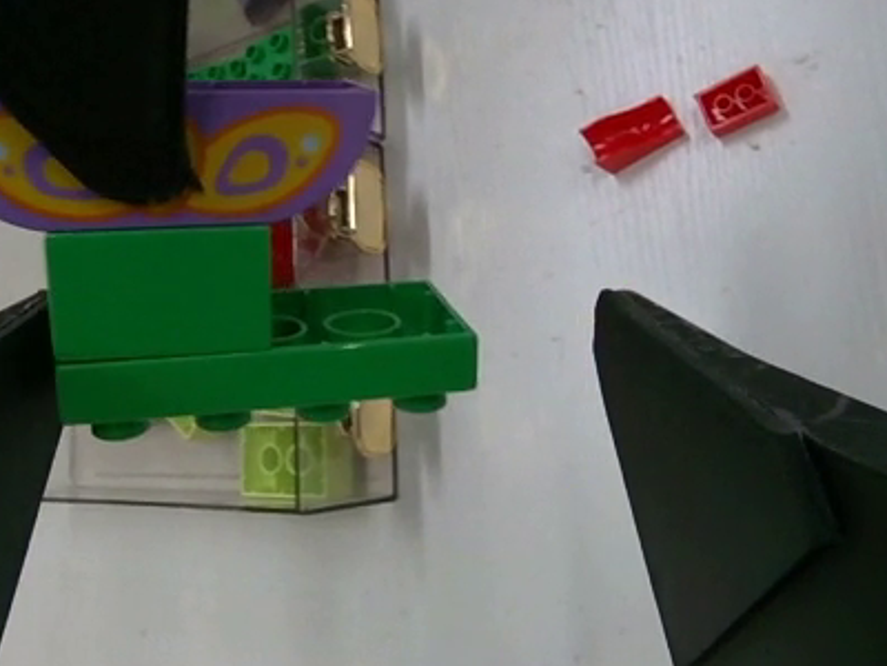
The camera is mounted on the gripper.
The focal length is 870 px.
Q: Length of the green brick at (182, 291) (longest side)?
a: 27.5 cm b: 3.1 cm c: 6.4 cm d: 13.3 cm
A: b
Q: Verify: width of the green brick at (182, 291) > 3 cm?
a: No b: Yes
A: a
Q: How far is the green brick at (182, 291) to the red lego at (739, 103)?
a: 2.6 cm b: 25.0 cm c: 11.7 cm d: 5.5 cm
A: b
